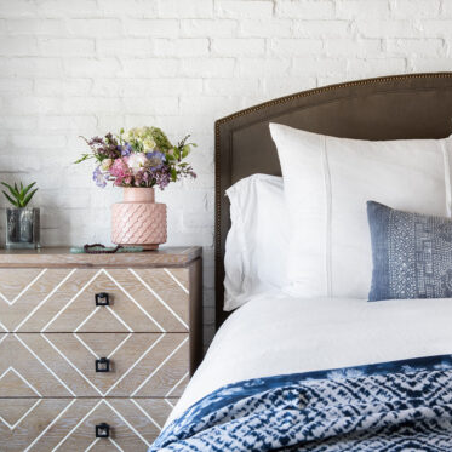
<question>Determine whether the pink ceramic vase at pixel (139, 219) is narrower than 0.1 m.</question>
<answer>no</answer>
<question>Determine whether the clear glass vase at pixel (23, 228) is narrower than 0.05 m.</question>
<answer>no</answer>
<question>length the flower arrangement at pixel (138, 158) please
In metres, please. Leave out the unit.</question>
<answer>0.33</answer>
<question>In the actual world, the clear glass vase at pixel (23, 228) is how far from the flower arrangement at pixel (138, 158), in metres? Leave out the unit.</question>
<answer>0.46</answer>
<question>What distance is the flower arrangement at pixel (138, 158) from the camera at, in metres? Leave out the unit.</question>
<answer>2.37</answer>
<question>Say the depth of the clear glass vase at pixel (23, 228). In metres, please. Leave out the unit.</question>
<answer>2.53</answer>
